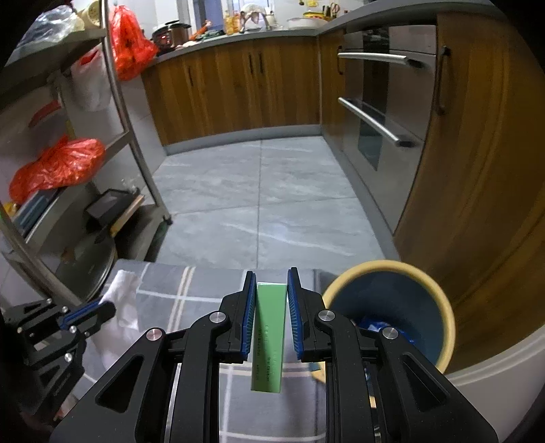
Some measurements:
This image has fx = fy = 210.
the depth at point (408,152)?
42.8 cm

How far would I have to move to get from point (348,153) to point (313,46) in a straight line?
78.9 cm

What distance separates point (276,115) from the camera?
130.0 cm

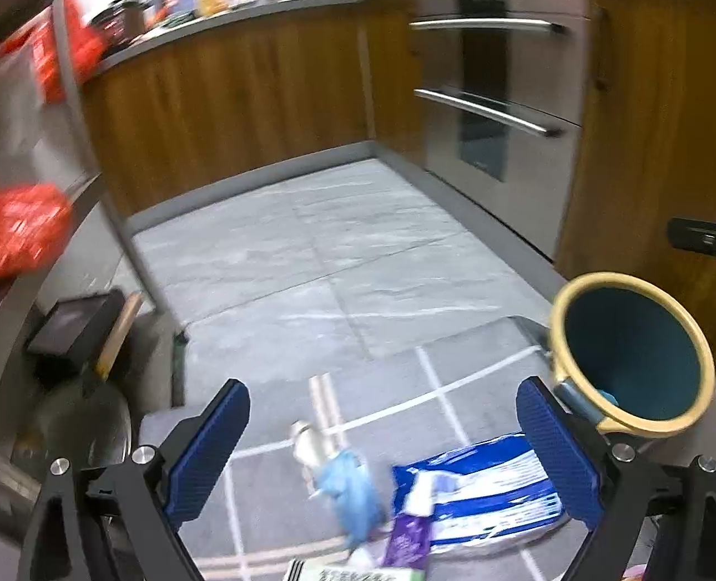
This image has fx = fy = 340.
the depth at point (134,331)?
66.4 cm

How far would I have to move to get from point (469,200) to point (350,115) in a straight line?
76.2 cm

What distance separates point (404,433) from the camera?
32.5 cm

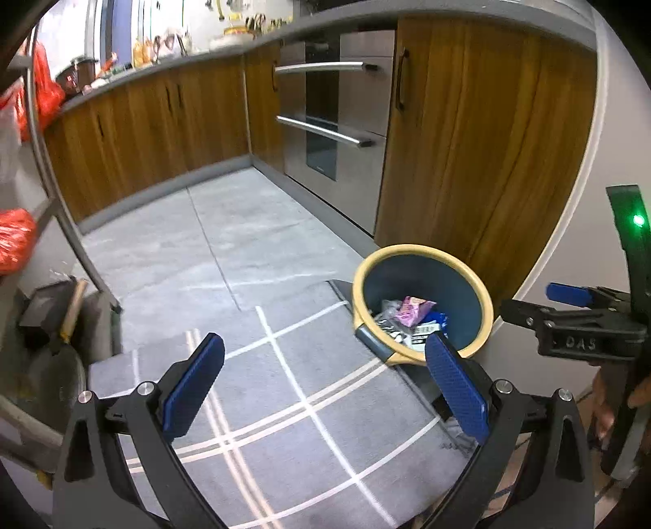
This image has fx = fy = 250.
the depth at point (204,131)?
114.6 cm

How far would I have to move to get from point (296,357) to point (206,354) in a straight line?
27.7 cm

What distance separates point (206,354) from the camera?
9.1 cm

